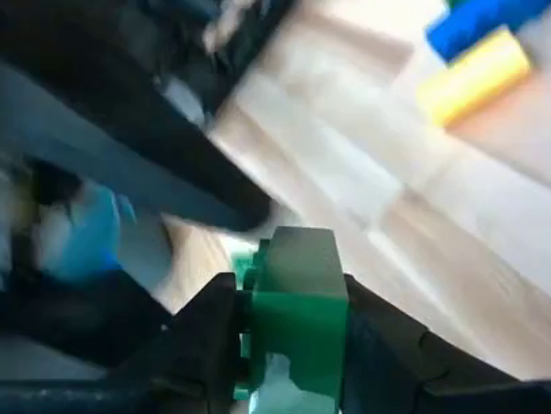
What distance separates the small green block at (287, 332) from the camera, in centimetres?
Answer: 8.5
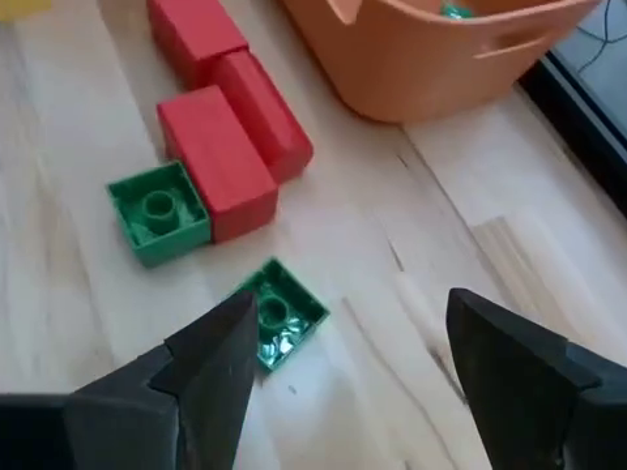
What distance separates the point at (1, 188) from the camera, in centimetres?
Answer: 18.6
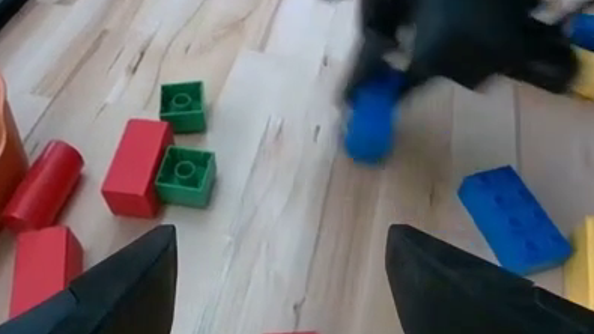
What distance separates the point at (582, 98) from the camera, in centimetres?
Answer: 39.4
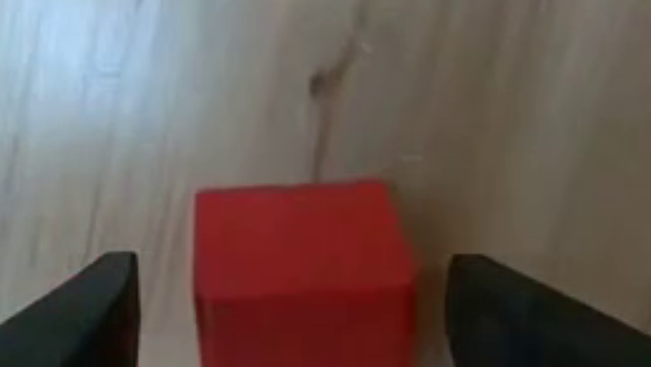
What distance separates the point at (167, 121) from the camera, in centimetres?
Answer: 12.7
